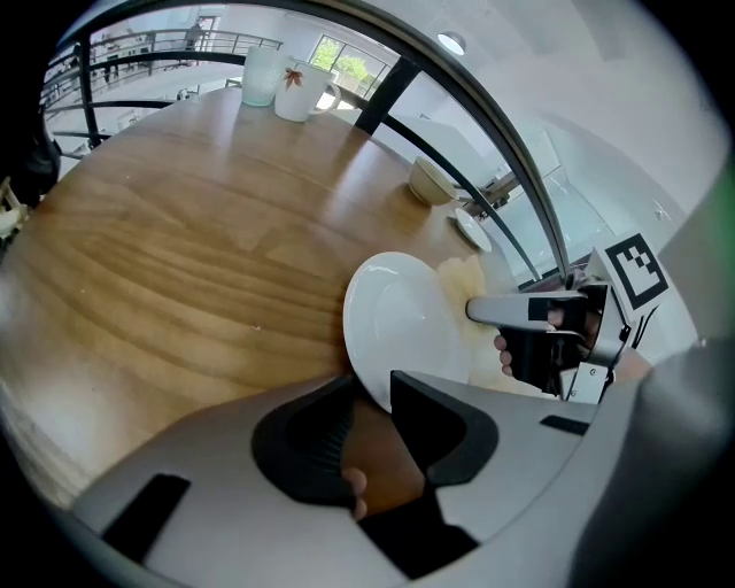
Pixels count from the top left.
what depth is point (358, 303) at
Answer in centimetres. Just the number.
12.6
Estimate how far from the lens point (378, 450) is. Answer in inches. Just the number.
3.7
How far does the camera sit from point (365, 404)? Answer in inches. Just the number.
4.2
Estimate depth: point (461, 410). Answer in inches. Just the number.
2.1
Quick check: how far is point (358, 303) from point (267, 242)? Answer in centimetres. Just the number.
8.2
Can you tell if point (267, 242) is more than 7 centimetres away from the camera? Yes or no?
yes
